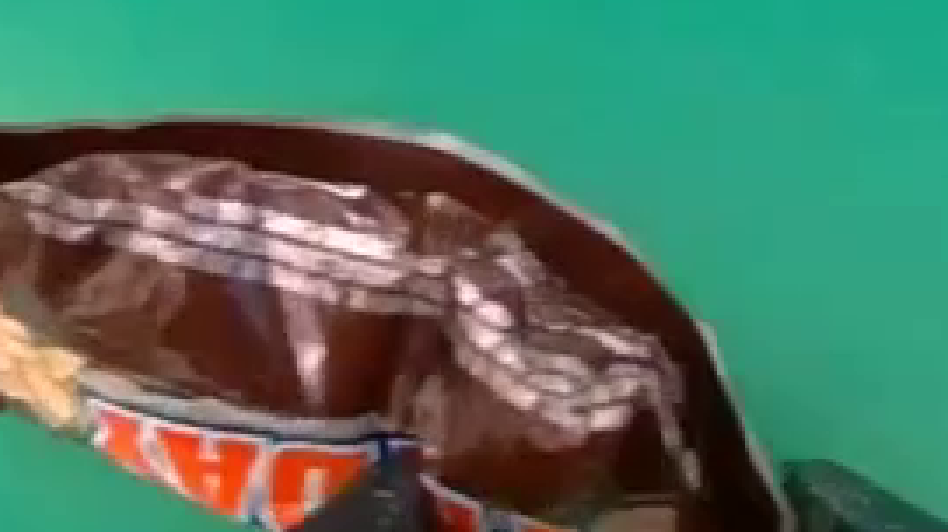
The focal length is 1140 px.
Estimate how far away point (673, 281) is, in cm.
11.7
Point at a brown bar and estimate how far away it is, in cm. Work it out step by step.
Location: (320, 351)
Opposite edges: (266, 527), (406, 138)
Size in the image = sqrt((406 - 266)^2 + (527 - 138)^2) = 413 px
Real size ≈ 3.8 cm
Distance = focal length * real size / size in the image = 1140 * 3.8 / 413 = 10.5 cm
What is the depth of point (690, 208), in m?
0.118
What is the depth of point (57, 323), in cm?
10.2
